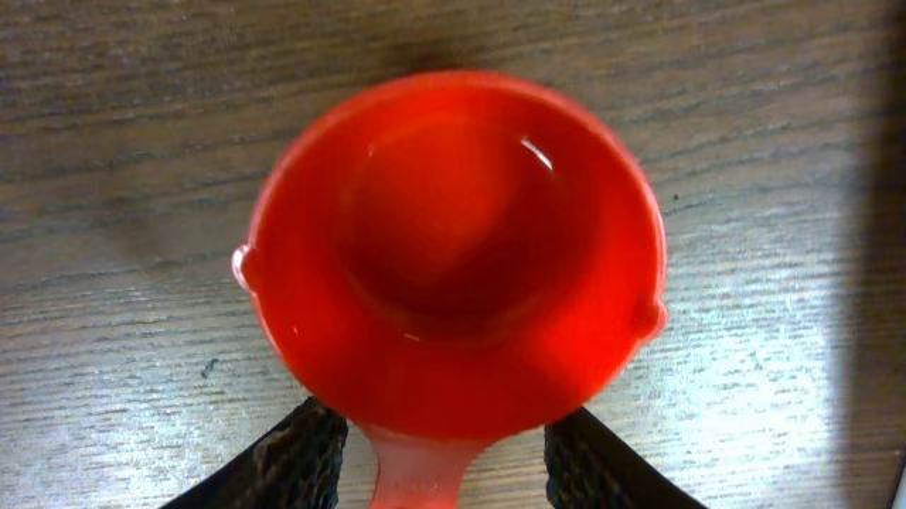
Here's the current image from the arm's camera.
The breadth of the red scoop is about 61mm.
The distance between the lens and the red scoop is 91mm.
